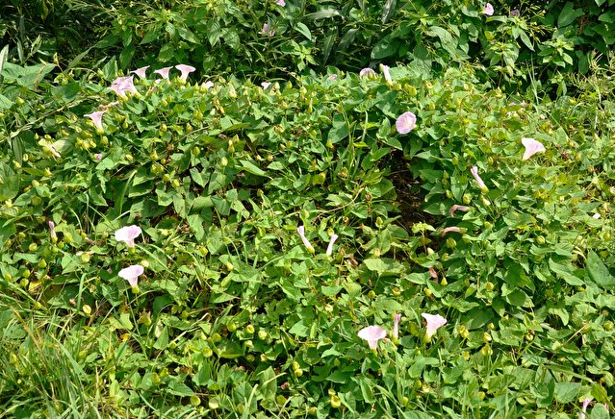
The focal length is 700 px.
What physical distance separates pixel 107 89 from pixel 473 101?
1.37 meters

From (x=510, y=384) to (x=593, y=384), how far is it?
27cm

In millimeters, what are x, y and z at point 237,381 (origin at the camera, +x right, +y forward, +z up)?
(-210, 2102, -514)

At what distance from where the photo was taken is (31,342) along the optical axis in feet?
6.77

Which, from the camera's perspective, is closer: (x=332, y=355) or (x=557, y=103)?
(x=332, y=355)

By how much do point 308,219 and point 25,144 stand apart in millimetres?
1119

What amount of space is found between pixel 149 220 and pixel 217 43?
998 mm

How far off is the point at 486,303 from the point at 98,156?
1416mm

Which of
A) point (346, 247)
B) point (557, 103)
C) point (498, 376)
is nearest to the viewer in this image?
point (498, 376)

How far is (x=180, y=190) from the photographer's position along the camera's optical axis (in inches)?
96.4

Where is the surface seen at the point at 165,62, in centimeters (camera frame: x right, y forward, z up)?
(-63, 314, 65)

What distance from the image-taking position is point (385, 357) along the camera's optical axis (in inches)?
82.3

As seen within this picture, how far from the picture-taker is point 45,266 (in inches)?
90.4

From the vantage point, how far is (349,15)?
11.0ft

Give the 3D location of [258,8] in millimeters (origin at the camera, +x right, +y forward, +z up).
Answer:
(-229, 3285, 942)

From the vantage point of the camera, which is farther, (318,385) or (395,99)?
(395,99)

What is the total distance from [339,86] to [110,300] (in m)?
1.14

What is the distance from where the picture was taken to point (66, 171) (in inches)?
98.9

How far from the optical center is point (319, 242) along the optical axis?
94.7 inches

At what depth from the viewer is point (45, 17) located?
357 cm

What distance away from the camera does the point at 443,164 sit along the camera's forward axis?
2.48 metres

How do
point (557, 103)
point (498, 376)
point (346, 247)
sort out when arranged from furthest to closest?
1. point (557, 103)
2. point (346, 247)
3. point (498, 376)

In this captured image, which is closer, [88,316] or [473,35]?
[88,316]
